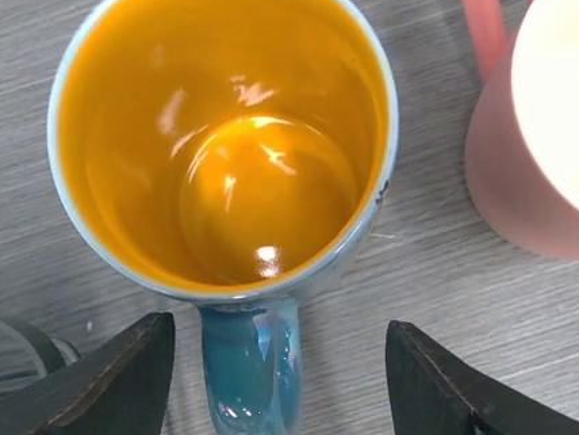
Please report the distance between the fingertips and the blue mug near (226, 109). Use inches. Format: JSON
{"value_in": 3.3}
